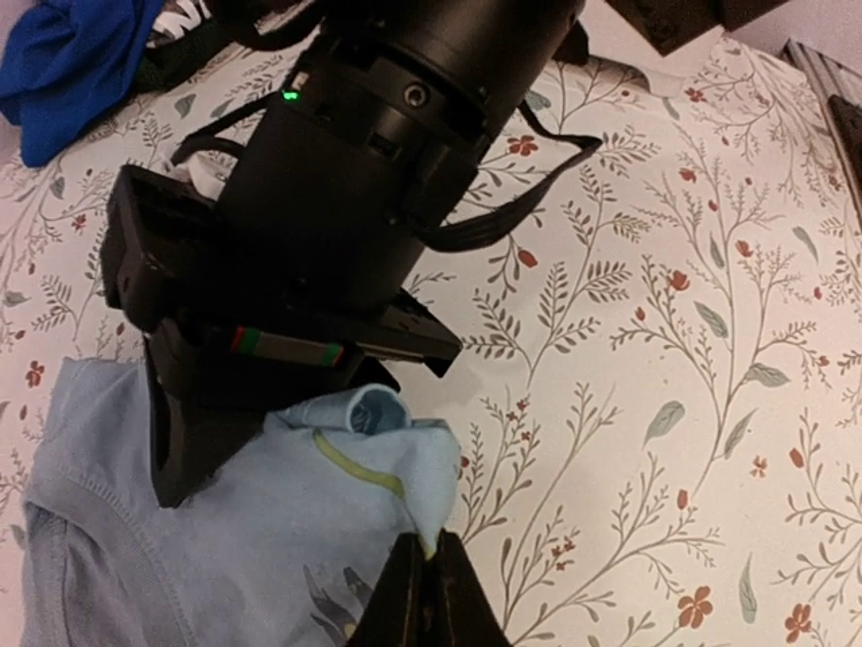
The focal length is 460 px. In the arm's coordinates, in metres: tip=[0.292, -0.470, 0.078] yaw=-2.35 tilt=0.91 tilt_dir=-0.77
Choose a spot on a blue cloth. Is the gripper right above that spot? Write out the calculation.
Blue cloth: pixel (313, 475)
Going straight down, the gripper lands at: (428, 549)
Offset right in the picture ~ -0.030 m
Offset up in the picture ~ 0.018 m
Picture right, in the arm's axes = (cos(yaw), sin(yaw)) = (cos(-2.35), sin(-2.35)) = (-0.703, -0.711)
Picture up, in the arm's axes = (-sin(yaw), cos(yaw)) = (0.711, -0.703)
Move = offset right * picture right + offset up * picture up = -0.030 * (-0.703, -0.711) + 0.018 * (0.711, -0.703) = (0.034, 0.009) m
New position = tip + move = (0.292, -0.470) + (0.034, 0.009) = (0.326, -0.461) m
Length of the move = sqrt(0.034**2 + 0.009**2) = 0.035 m
Lined up (within 0.02 m)? 0.035 >= 0.02, so no
